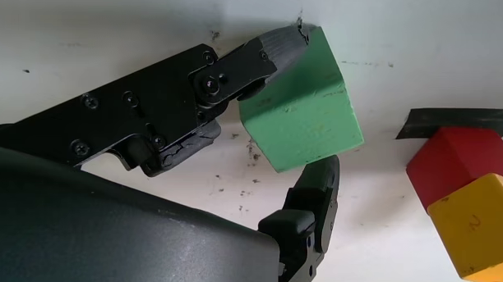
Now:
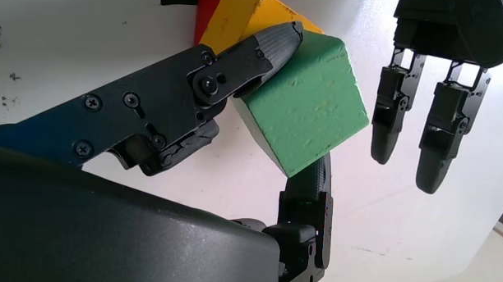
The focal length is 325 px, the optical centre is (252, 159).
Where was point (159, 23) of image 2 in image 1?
[385, 150]
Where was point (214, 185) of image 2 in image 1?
[374, 245]
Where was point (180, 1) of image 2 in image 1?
[414, 137]
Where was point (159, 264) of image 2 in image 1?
on the gripper
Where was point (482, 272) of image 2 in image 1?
out of view
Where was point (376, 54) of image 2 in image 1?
out of view
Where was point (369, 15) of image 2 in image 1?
out of view
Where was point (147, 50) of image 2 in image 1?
[364, 166]
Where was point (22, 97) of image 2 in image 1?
[252, 189]
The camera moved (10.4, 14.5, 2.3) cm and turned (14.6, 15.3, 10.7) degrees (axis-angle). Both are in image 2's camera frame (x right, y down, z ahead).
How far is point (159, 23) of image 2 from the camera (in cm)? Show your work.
Same point in image 1: (385, 150)
Lens distortion: small
Corrected for the turn = (385, 150) rotated by (-14.6, -15.3, -10.7) degrees = (297, 216)
Parallax in y = 216 − 23 = 193 px
Pixels from centre = 216 − 159 = 57 px
Depth = (focal length × move down − pixels from centre × move ahead) / parallax = (325 × 14.5 − 57 × 2.3) / 193 = (4712.5 − 131.1) / 193 = 4581.4 / 193 = 23.7 cm
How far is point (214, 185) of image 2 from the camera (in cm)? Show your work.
Same point in image 1: (374, 245)
Lens distortion: small
Corrected for the turn = (374, 245) rotated by (-14.6, -15.3, -10.7) degrees = (311, 314)
Parallax in y = 314 − 185 = 129 px
Pixels from centre = 314 − 159 = 155 px
Depth = (focal length × move down − pixels from centre × move ahead) / parallax = (325 × 14.5 − 155 × 2.3) / 129 = (4712.5 − 356.5) / 129 = 4356 / 129 = 33.8 cm
